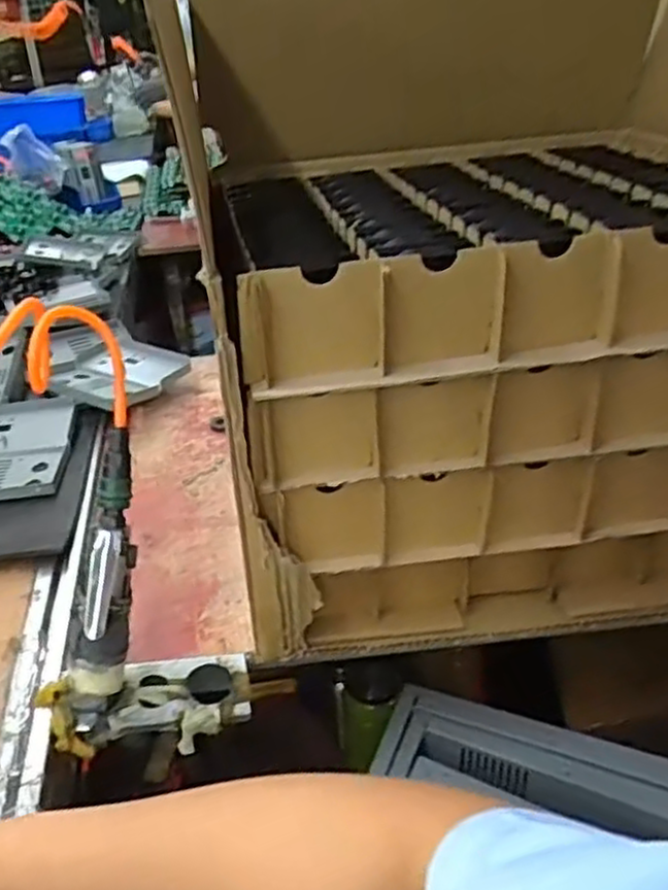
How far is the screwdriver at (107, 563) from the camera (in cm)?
55.4
